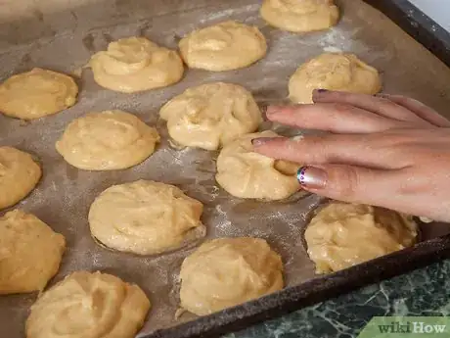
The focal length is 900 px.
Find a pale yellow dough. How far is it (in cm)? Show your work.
Pixel: (355, 235)
Edge pixels: (306, 242), (416, 225)
Apparent span = sqrt((416 - 306)^2 + (242 - 225)^2) = 111 px
Actual span ≈ 6.3 cm
Depth = focal length * actual span / apparent span = 900 * 6.3 / 111 = 51.1 cm
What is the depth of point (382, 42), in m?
0.66
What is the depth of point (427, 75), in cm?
61.6
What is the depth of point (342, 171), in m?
0.45
